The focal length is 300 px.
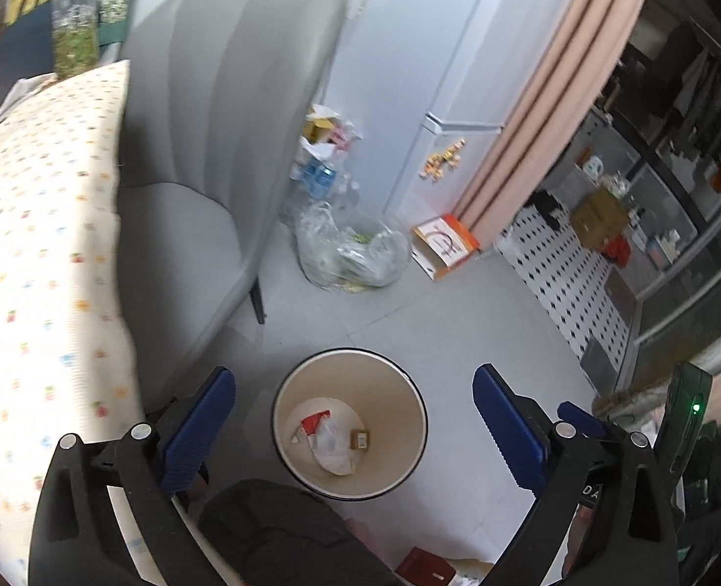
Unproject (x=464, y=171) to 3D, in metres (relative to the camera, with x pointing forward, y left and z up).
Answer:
(1.037, -0.398, 0.459)

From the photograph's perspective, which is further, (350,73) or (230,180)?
(350,73)

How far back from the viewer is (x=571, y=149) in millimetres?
1754

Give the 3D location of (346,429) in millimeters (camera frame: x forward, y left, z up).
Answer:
(621, 29, -303)

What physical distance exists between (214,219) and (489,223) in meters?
1.098

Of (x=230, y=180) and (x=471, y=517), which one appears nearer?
(x=230, y=180)

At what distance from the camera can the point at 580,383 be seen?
1153mm

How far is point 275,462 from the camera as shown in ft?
2.282

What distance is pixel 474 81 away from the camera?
616 millimetres

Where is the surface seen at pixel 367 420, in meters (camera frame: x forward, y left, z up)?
(0.629, -0.016, -0.282)

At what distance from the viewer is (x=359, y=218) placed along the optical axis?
937 mm

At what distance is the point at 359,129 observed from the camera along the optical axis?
0.937m

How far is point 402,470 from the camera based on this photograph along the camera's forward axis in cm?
40.9

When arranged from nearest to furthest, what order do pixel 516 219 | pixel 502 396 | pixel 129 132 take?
pixel 502 396 → pixel 129 132 → pixel 516 219

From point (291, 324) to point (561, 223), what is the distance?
2.168 metres

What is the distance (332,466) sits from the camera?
0.563 meters

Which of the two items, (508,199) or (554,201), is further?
(554,201)

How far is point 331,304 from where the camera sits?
1.000 meters

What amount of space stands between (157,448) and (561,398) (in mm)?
1459

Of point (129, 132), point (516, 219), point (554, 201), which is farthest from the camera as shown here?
point (554, 201)

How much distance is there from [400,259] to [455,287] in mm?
424

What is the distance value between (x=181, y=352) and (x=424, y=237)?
97.1 centimetres

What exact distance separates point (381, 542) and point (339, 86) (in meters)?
1.479
